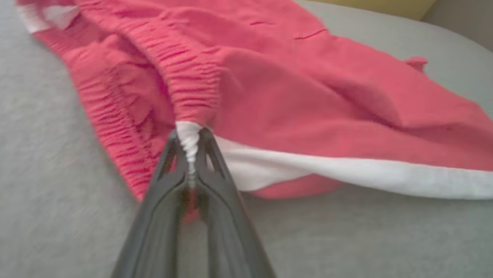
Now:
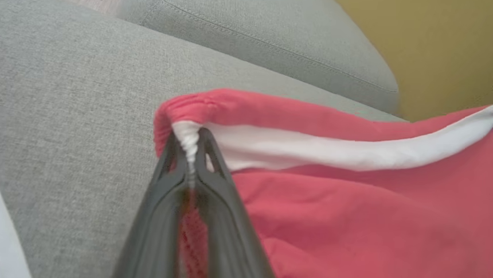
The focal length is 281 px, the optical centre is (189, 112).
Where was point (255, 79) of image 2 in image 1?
out of view
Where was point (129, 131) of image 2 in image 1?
out of view
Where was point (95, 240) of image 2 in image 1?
out of view
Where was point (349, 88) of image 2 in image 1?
out of view
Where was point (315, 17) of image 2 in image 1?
out of view
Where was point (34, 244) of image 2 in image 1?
out of view
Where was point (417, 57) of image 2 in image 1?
out of view
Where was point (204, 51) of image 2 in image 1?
out of view
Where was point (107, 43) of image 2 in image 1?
out of view
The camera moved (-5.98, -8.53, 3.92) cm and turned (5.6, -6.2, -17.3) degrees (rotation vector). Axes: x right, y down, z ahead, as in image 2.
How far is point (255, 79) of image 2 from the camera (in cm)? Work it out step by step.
Match in image 1: out of view, so can't triangulate
Depth by eye ≈ 26.4 cm
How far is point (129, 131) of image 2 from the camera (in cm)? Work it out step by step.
Match in image 1: out of view, so can't triangulate
Depth by eye ≈ 15.9 cm
